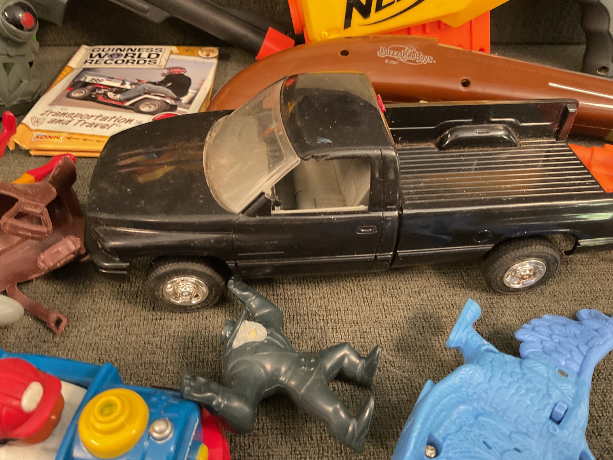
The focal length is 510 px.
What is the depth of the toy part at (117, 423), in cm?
15.1
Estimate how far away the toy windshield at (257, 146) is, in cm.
20.4
